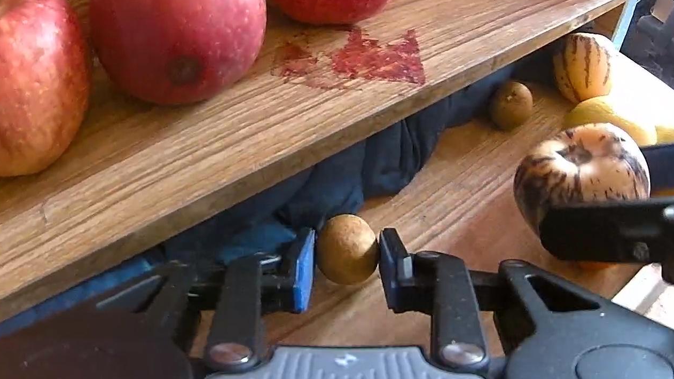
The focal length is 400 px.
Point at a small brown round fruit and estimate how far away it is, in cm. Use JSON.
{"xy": [346, 249], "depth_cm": 14.3}
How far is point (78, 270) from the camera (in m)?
0.096
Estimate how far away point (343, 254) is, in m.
0.143
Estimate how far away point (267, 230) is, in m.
0.155
